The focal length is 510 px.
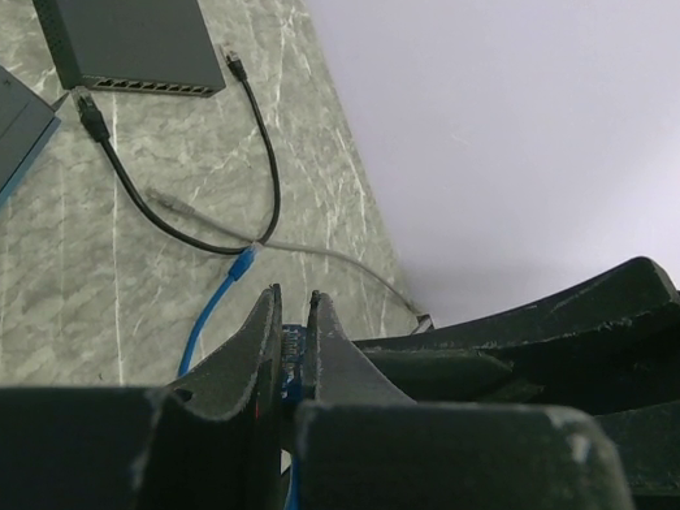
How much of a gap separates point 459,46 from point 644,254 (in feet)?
1.15

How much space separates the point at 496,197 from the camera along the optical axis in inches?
27.39

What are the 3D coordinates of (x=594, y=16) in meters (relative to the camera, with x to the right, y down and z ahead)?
(0.298, -0.280, 0.594)

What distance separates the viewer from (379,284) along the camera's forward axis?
2.281 ft

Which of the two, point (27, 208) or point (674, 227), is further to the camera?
point (674, 227)

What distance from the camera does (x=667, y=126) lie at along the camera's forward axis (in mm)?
590

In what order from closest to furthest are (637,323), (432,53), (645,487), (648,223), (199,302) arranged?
(645,487)
(637,323)
(199,302)
(648,223)
(432,53)

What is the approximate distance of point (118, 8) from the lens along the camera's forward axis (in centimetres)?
39.2

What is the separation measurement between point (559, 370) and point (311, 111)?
0.56 m

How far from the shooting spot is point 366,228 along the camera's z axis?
0.71 m

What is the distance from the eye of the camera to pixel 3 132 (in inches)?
10.82

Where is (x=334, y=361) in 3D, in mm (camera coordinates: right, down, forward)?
(-1, 19, 93)

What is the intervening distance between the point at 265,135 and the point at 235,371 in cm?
49.7

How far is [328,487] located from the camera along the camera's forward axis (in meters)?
0.03

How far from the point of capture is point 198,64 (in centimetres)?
45.5

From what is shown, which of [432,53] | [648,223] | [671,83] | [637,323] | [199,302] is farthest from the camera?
[432,53]

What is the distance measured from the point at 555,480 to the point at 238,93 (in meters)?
0.56

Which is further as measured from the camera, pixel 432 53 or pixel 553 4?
pixel 432 53

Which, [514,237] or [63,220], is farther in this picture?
[514,237]

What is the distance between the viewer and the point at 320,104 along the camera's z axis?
2.249 feet

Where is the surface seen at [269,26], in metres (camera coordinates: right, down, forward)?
(-0.088, -0.287, 0.628)

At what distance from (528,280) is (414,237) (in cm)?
17.0

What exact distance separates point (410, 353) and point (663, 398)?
70mm
